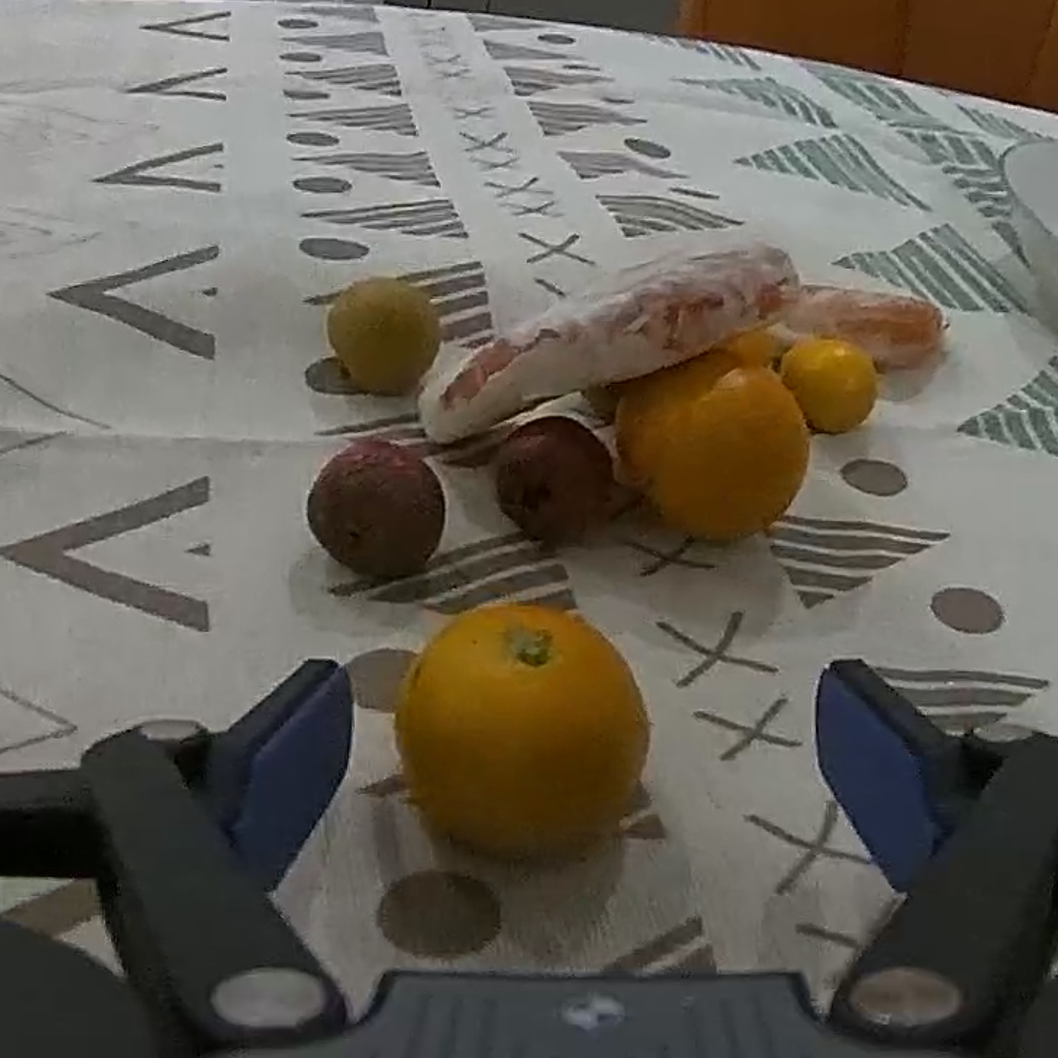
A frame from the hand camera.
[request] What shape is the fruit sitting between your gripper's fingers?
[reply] Round, like a ball
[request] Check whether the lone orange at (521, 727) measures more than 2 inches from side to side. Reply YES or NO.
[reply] NO
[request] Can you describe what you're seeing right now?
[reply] I see my open gripper over a patterned tablecloth with several round fruits and two long items in clear wrapping on it.
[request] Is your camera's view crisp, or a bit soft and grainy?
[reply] A bit soft and grainy
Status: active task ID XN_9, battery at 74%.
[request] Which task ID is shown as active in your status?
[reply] The active task ID is XN_9.
